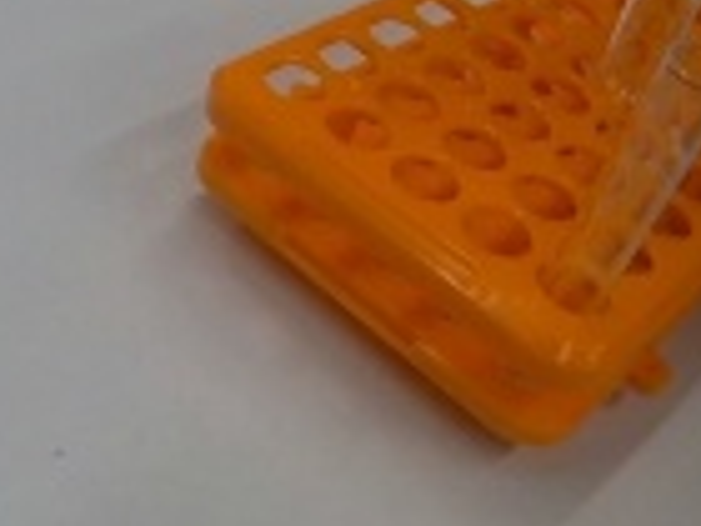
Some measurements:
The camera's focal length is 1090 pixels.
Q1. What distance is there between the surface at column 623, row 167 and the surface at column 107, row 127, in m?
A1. It comes to 0.166 metres.

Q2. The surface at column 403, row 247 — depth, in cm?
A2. It's roughly 26.0 centimetres from the lens.

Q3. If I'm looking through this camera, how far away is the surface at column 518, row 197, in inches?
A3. 11.1 inches or so.

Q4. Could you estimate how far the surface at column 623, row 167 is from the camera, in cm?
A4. Maybe 23.1 centimetres.

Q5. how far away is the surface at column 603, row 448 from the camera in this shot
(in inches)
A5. I'd say 11.6 inches.

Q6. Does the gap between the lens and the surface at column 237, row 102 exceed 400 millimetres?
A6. no

